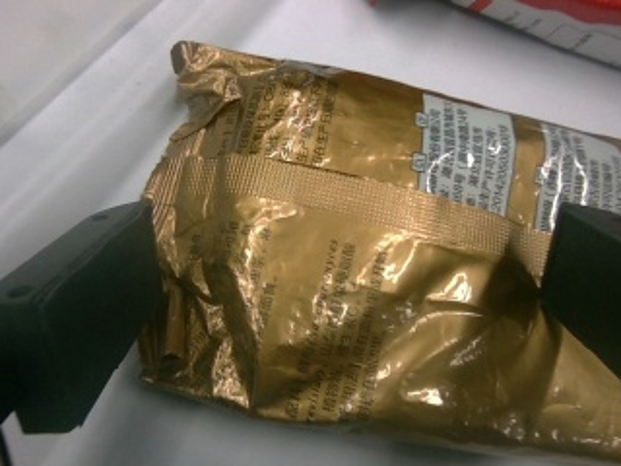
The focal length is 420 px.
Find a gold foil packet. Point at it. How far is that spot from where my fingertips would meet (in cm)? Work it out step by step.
Where the fingertips would meet: pixel (340, 215), depth ≈ 10.8 cm
Gold foil packet: pixel (358, 197), depth ≈ 9.3 cm
Forward = object depth − fingertip depth = 9.3 − 10.8 = -1.5 cm
Right of the fingertips ≈ 0.3 cm
Down from the fingertips ≈ -0.3 cm
Straight-line distance = √(forward² + right² + down²) = √((-1.5)² + 0.3² + (-0.3)²) = 1.6 cm
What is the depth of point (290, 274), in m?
0.089
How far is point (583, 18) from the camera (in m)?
0.152
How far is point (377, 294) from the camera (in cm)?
8.8
